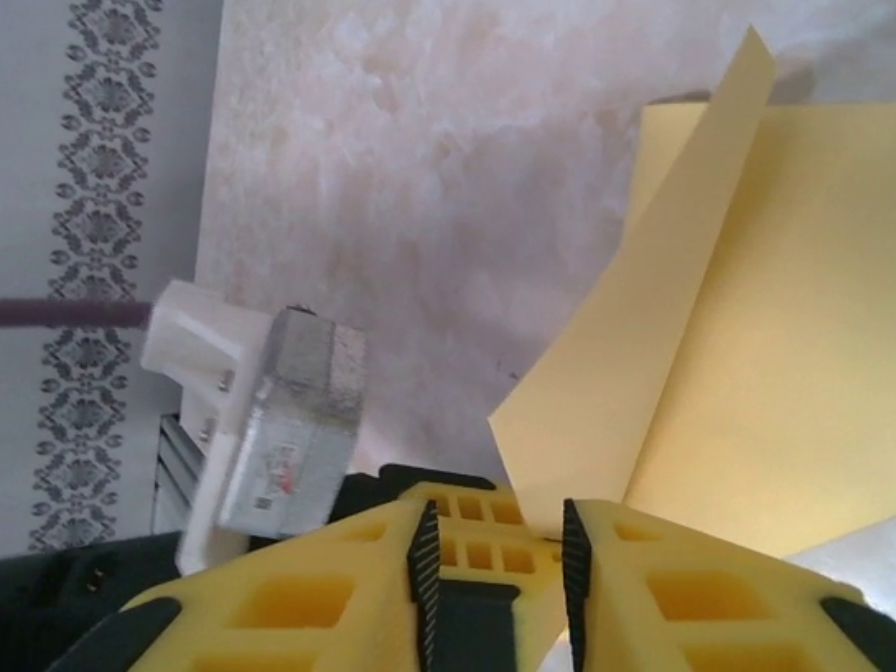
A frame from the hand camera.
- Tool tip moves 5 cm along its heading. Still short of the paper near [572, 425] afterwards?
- yes
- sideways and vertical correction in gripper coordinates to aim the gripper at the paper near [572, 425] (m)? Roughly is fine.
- Move 0.02 m right and 0.04 m down.
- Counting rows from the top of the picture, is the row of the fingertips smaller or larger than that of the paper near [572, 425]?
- The row number is larger for the fingertips.
